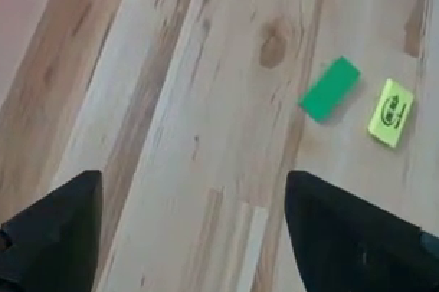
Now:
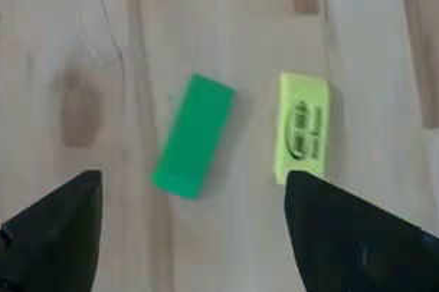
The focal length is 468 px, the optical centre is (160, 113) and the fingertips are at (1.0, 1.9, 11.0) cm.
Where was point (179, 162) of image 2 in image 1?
[316, 99]
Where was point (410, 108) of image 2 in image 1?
out of view
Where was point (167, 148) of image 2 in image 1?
[313, 89]
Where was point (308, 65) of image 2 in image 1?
[404, 81]
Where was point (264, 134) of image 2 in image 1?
[368, 105]
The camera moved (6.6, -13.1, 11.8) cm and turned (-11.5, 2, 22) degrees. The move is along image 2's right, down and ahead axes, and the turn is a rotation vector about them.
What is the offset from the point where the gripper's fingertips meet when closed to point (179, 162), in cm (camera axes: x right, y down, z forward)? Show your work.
In image 1: (316, 99)
Lens distortion: small
With the camera's turn undone = (316, 99) rotated by (11.5, -2, -22) degrees = (269, -51)
Shift in y = -51 - 162 = -213 px
Pixels from centre = -51 - 113 = -164 px
Depth = (focal length * move down - pixels from centre * move ahead) / shift = (468 * (-13.1) - (-164) * 11.8) / (-213) = (-6130.8 - (-1935.2)) / (-213) = -4195.6 / (-213) = 19.7 cm
Right of the camera = (x - centre x) * depth / focal length = (179 - 160) * 19.7 / 468 = 0.8 cm
Down from the camera = (y - centre y) * depth / focal length = (162 - 113) * 19.7 / 468 = 2.1 cm
From the fingertips = (right, down, depth) - fingertips = (0.8, 2.1, 19.7) - (1.0, 1.9, 11.0) = (-0.2, 0.2, 8.7) cm
Would closing now pinch that exact spot? no
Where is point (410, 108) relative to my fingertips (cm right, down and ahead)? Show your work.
In image 1: out of view, so can't triangulate
Depth: about 21.5 cm
Right of the camera = (x - centre x) * depth / focal length = (410 - 160) * 21.5 / 468 = 11.5 cm
Down from the camera = (y - centre y) * depth / focal length = (108 - 113) * 21.5 / 468 = -0.2 cm
From the fingertips = (right, down, depth) - fingertips = (11.5, -0.2, 21.5) - (1.0, 1.9, 11.0) = (10.5, -2.1, 10.5) cm
Would closing now pinch that exact spot? no
